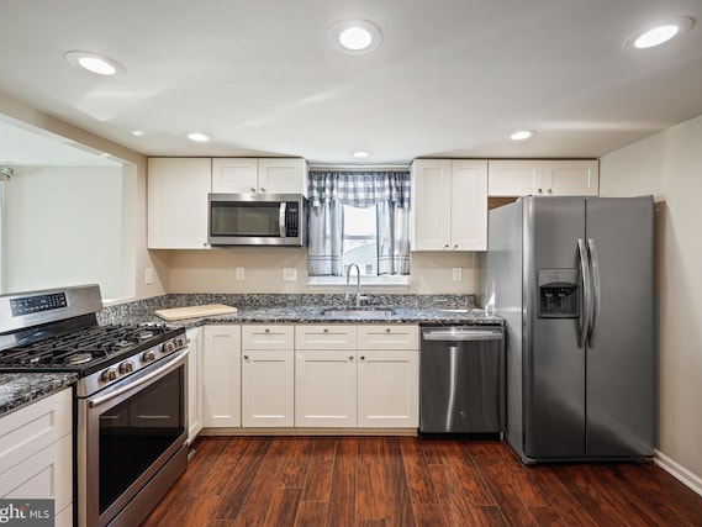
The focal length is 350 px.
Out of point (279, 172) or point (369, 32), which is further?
point (279, 172)

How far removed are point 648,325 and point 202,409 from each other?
3144 mm

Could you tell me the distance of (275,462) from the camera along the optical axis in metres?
2.37

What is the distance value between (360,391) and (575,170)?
2.54 meters

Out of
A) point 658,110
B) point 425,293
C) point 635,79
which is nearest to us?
point 635,79

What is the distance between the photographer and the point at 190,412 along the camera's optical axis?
8.12ft

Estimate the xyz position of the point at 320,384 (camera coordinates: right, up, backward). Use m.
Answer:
(-0.23, -0.91, -2.67)

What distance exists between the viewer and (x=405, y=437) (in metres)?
2.67

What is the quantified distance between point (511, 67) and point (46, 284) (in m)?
4.69

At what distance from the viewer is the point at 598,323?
2.23 metres

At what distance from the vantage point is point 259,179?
9.95 ft

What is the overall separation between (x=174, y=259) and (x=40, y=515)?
236cm

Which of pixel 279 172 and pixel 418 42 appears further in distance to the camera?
pixel 279 172

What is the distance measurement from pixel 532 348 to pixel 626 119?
153cm

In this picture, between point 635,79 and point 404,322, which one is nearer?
point 635,79

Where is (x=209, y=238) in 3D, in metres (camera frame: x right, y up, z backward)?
(-1.17, 0.20, -2.97)

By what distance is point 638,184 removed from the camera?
2481mm

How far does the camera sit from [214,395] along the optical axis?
268cm

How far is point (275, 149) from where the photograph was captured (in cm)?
284

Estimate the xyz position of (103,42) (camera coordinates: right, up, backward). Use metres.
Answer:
(-0.98, 0.87, -1.43)

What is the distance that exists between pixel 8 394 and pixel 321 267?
230 centimetres

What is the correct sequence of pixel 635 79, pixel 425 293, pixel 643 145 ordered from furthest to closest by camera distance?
1. pixel 425 293
2. pixel 643 145
3. pixel 635 79

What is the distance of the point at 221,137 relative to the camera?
2.56 metres
